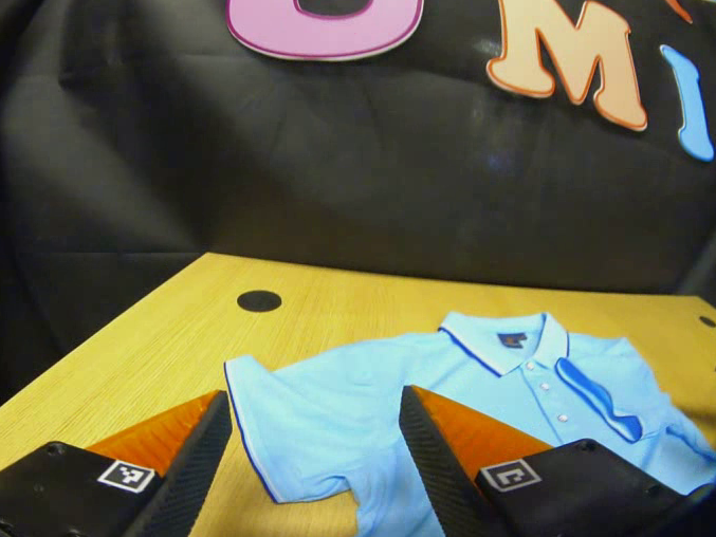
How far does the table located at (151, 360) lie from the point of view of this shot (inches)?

9.3 inches

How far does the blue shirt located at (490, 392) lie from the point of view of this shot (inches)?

10.3 inches

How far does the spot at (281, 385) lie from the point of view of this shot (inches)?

9.6 inches

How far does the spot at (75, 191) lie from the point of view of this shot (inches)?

15.4 inches

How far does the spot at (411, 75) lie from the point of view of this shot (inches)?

14.6 inches

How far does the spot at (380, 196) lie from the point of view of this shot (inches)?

17.7 inches

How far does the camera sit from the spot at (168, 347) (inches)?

10.2 inches

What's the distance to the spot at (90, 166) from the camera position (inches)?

15.2 inches

